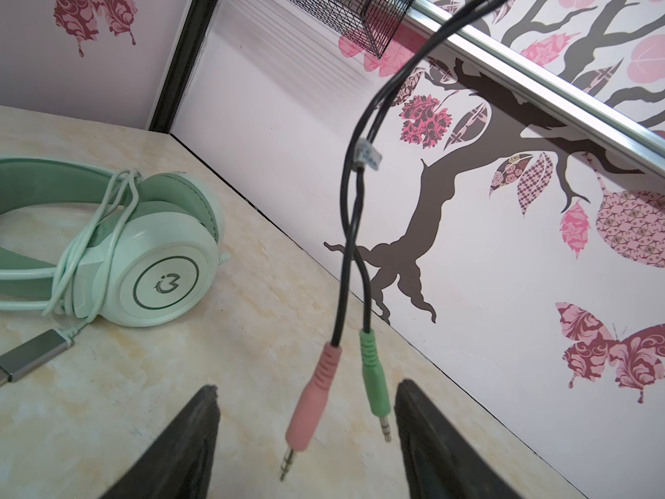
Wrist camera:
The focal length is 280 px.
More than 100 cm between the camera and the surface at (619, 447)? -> no
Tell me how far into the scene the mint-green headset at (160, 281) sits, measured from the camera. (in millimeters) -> 212 mm
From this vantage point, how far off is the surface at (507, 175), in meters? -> 0.487 m
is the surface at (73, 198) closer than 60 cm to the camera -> yes
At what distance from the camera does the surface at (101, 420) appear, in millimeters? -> 174 mm
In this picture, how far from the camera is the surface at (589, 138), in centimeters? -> 44.7 cm
